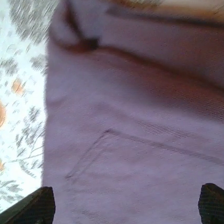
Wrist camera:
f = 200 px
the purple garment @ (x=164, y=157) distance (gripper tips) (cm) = 7.9
